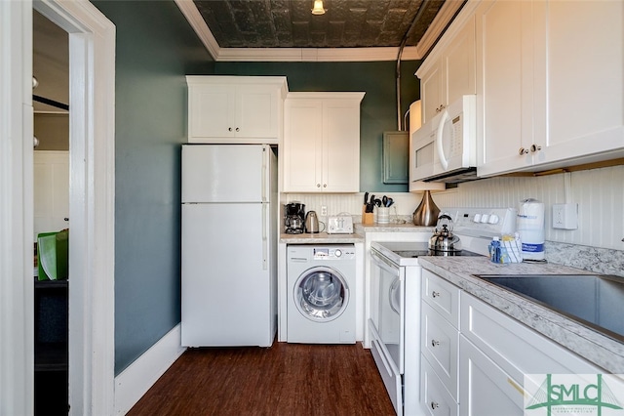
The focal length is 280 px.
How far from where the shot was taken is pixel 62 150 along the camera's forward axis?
365 cm

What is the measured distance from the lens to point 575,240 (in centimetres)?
132

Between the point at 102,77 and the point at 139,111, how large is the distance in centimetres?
38

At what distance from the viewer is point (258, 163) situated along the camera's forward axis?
7.96ft

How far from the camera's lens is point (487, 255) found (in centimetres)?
177

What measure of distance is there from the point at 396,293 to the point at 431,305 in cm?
29

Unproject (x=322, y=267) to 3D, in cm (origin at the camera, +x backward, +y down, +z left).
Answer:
(-254, 53, -9)

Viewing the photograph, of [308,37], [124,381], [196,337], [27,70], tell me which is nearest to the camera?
[27,70]

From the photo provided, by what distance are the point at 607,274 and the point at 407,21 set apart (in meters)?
2.63

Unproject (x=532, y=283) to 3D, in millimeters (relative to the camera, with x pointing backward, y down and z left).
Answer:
(-1171, 314, -916)

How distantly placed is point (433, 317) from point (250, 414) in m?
1.24

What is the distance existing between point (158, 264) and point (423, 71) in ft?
8.55

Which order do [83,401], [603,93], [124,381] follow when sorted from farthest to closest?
[124,381]
[83,401]
[603,93]

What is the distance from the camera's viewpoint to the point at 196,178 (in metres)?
2.42

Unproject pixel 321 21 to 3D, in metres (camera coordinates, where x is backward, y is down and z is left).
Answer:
(-2.73, -1.80, -0.09)

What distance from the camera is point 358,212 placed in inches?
127

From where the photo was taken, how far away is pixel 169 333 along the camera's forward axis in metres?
2.25

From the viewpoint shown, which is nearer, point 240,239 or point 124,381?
point 124,381

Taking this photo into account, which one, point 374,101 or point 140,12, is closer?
point 140,12

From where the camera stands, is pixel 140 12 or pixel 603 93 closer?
pixel 603 93

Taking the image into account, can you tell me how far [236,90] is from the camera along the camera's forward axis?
259 cm

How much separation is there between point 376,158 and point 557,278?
2.29 metres

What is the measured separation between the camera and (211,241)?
2420mm
